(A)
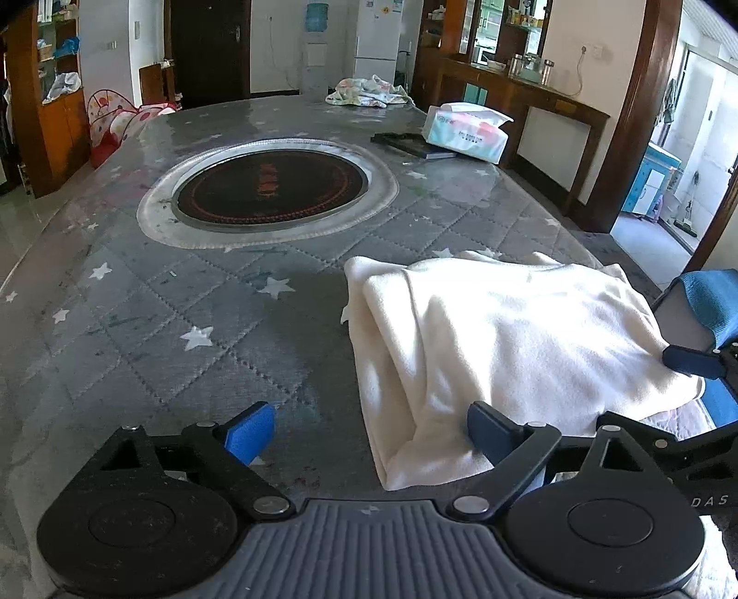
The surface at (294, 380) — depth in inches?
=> 7.5 inches.
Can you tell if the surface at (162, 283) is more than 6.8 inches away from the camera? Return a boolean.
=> True
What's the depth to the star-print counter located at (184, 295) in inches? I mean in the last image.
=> 9.0 inches.
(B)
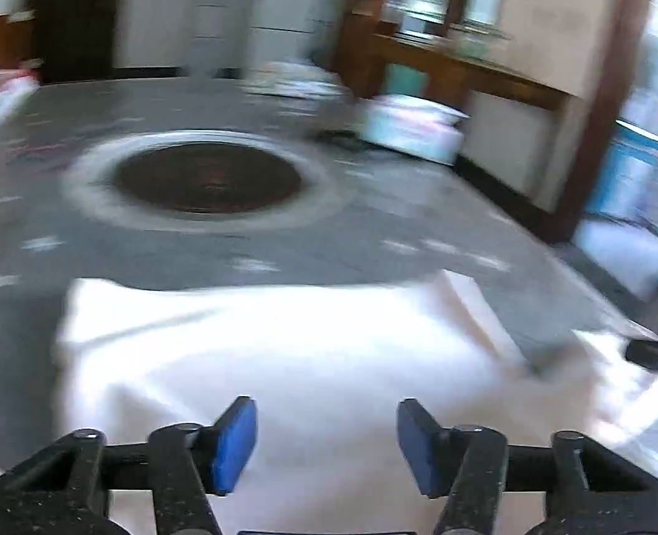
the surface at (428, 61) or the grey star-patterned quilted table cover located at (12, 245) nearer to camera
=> The grey star-patterned quilted table cover located at (12, 245).
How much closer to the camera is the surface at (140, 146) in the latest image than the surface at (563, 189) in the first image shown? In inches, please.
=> 54.2 inches.
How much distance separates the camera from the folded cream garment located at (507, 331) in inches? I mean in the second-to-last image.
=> 7.8 inches.
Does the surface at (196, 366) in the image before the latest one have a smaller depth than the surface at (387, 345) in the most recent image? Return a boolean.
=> True
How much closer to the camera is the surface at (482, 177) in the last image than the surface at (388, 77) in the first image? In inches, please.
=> 19.8 inches.
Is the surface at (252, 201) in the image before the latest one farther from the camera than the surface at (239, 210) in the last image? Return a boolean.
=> False
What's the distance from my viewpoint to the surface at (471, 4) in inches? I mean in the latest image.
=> 108.9 inches.
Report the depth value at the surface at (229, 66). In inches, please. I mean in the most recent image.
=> 159.6 inches.
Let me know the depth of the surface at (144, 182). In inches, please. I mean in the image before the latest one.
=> 14.5 inches.
